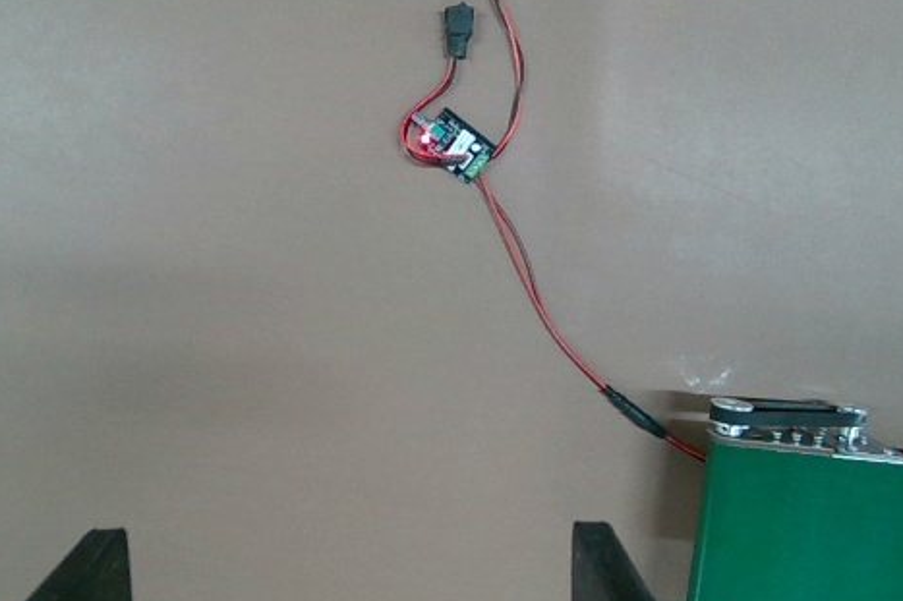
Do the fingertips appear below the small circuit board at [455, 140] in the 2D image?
Yes.

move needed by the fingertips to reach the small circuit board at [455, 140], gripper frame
That's 48 millimeters to the right, 116 millimeters up and 399 millimeters forward.

